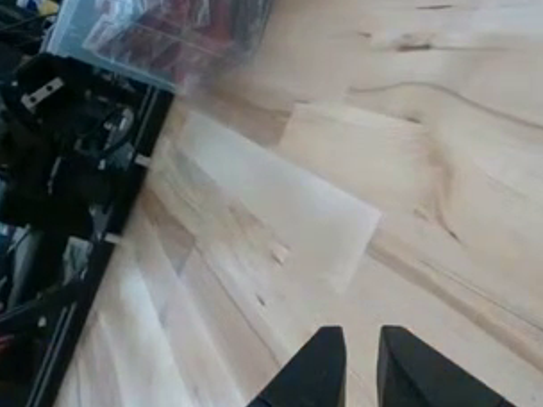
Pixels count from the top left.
I want to know how far point [240, 141] is from the camera. Roughly is fine. Reply in plain English. Answer: Looks like 49cm.
Would point [354, 8] be more than 80cm from the camera in this shot? Yes or no? Answer: No.
Depth estimate for point [456, 68], please. Roughly is fine. Reply in plain English. Answer: It's 27cm away.
